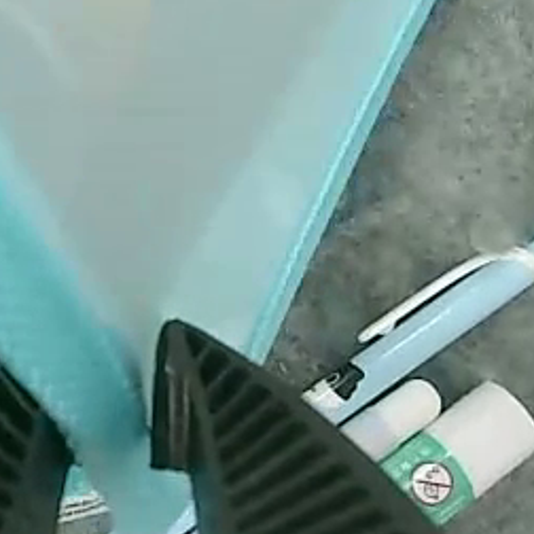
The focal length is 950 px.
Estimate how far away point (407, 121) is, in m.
0.241
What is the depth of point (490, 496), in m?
0.241
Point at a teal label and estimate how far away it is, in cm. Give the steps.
Position in the image: (426, 473)
Opposite edges: (401, 447), (462, 508)
Span in the image = sqrt((462 - 401)^2 + (508 - 447)^2) = 86 px
Real span ≈ 1.9 cm
Distance from the camera = focal length * real span / span in the image = 950 * 1.9 / 86 = 21.0 cm
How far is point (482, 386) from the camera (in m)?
0.234
